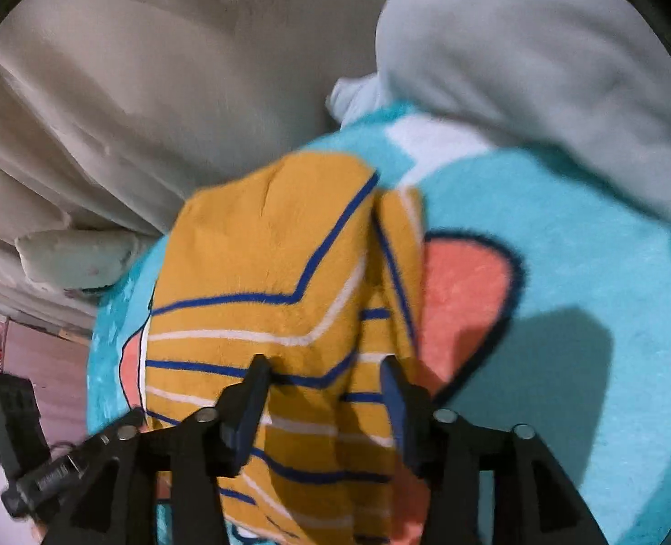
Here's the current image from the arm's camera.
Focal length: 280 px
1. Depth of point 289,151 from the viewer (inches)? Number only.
11.5
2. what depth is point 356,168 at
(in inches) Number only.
6.2
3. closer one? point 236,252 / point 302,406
point 302,406
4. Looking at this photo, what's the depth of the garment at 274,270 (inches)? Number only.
5.6
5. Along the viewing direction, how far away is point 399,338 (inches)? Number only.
4.8
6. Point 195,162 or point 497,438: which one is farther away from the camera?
point 195,162
